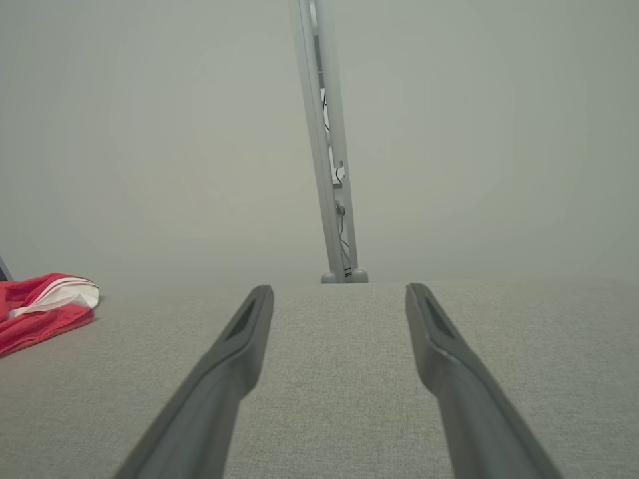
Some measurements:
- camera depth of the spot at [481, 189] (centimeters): 66.5
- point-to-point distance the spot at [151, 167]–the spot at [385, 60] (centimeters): 56.5
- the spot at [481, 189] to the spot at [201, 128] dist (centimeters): 60.8
